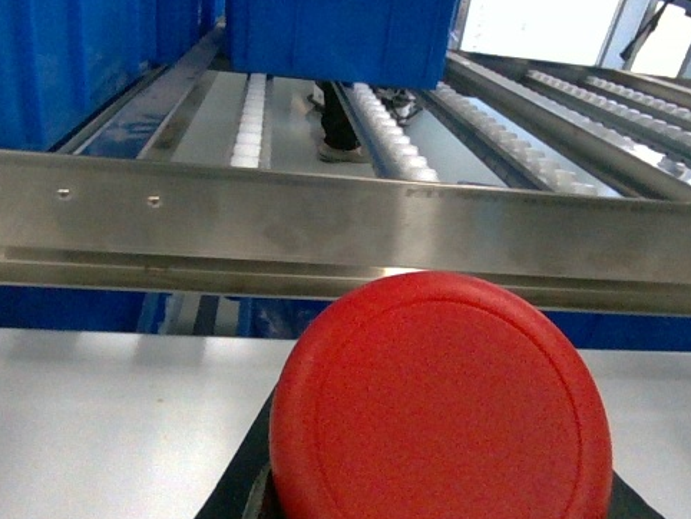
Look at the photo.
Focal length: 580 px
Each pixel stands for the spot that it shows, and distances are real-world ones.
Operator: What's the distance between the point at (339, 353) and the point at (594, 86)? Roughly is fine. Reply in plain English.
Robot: The segment joining the point at (339, 353) and the point at (594, 86) has a length of 140 cm.
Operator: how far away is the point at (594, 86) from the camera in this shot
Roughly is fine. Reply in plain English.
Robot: Seen from the camera, the point at (594, 86) lies at a depth of 128 cm.
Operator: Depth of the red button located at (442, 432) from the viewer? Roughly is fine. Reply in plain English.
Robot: The photo places the red button located at (442, 432) at a depth of 6 cm.
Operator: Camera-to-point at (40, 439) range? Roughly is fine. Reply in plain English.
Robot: The range from the camera to the point at (40, 439) is 39 cm.
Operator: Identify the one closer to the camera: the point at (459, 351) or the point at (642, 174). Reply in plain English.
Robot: When the point at (459, 351) and the point at (642, 174) are compared by distance to the camera, the closer is the point at (459, 351).
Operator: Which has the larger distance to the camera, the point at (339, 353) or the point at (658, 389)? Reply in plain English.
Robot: Of the point at (339, 353) and the point at (658, 389), the more distant from the viewpoint is the point at (658, 389).
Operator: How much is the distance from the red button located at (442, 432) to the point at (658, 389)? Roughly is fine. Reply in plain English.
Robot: The distance separating the red button located at (442, 432) and the point at (658, 389) is roughly 54 cm.
